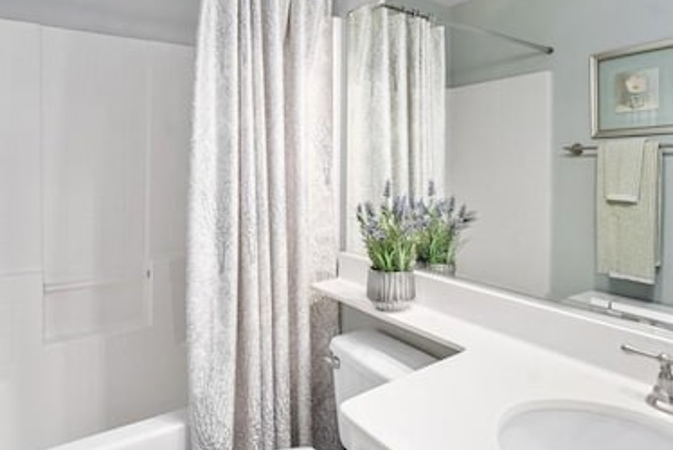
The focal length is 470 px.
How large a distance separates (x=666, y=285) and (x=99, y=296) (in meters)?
2.01

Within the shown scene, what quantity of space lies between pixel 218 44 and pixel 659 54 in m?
1.21

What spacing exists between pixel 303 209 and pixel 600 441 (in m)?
1.06

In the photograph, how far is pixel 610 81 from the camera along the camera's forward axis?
35.9 inches

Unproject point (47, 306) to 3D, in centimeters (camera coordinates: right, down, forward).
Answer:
(-114, 31, 197)

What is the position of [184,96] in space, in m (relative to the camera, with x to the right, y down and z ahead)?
(-0.70, -0.60, 2.11)

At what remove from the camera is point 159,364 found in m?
2.20

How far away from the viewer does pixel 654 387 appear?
826 millimetres

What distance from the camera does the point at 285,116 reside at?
5.26 ft

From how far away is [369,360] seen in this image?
1.32 meters

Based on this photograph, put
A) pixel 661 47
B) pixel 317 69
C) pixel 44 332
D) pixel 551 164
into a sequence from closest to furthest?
pixel 661 47, pixel 551 164, pixel 317 69, pixel 44 332

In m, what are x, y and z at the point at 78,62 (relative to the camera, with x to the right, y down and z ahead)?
(-1.07, -0.68, 1.90)

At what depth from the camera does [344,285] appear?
1.63 meters

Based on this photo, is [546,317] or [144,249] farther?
[144,249]

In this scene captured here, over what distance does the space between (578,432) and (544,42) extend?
0.80 meters

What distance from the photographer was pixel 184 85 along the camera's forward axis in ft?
6.93

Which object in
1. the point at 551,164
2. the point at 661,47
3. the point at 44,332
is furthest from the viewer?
the point at 44,332

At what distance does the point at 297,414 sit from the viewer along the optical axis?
69.4 inches

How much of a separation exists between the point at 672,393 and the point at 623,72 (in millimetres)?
588

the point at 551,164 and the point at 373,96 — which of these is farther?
the point at 373,96

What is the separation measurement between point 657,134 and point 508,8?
47cm

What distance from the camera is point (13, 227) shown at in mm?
1874

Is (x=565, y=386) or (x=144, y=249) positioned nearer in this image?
(x=565, y=386)
